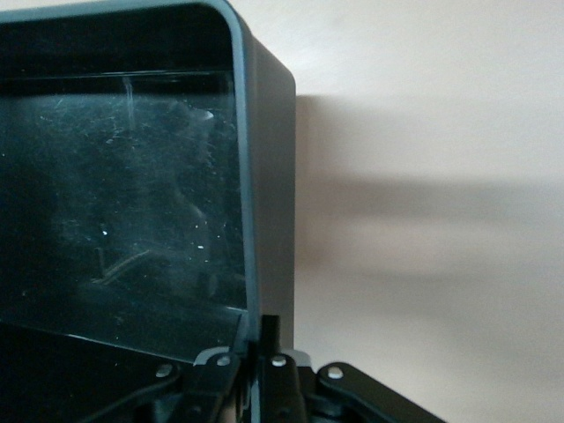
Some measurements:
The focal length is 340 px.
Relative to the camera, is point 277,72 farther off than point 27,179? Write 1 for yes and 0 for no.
0
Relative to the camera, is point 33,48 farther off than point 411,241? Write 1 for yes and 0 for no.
0
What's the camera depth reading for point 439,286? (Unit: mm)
268 mm
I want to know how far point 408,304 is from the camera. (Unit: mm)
277 mm
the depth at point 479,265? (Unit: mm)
258 mm
